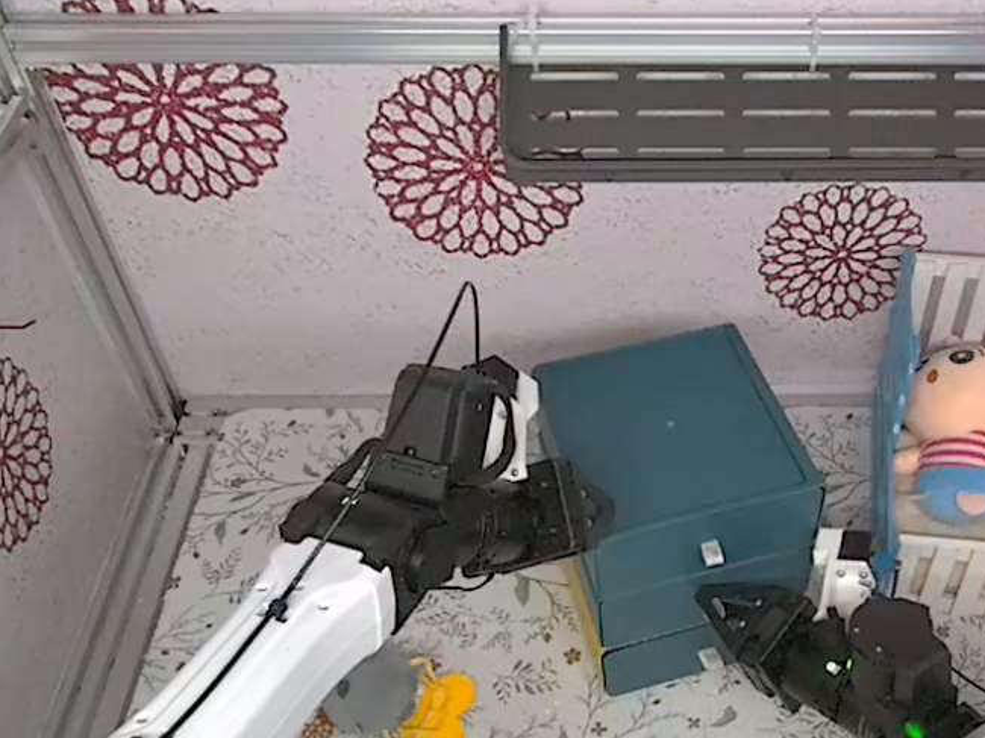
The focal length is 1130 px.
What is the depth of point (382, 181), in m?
1.08
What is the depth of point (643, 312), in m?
1.21
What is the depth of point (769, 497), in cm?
88.5
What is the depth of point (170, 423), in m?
1.26
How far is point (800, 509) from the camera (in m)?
0.88
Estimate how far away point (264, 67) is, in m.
0.99
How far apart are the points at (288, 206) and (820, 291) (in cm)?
54.3
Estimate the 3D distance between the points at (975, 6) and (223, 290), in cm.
77.1
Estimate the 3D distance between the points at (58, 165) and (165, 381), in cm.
27.9
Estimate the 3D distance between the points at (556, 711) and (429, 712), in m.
0.11
